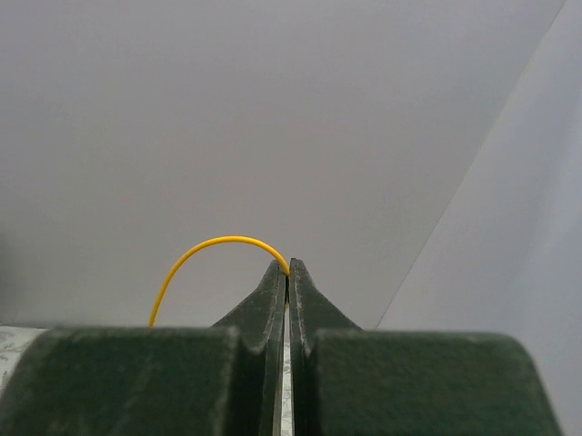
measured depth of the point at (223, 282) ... 27.3 in
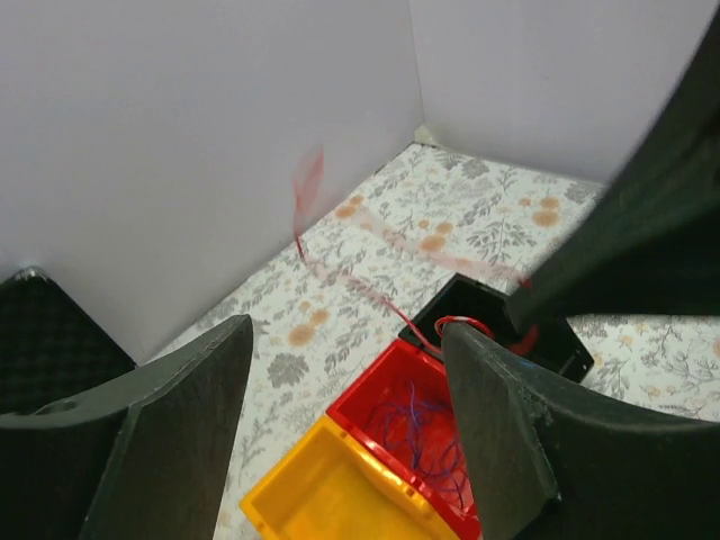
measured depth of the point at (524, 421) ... 3.1 in
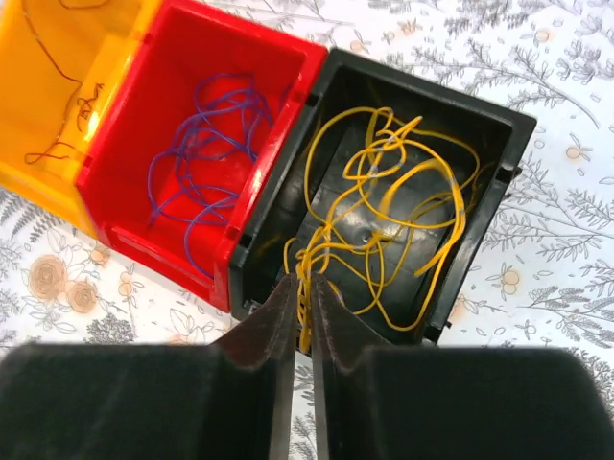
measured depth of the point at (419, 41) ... 11.3 in
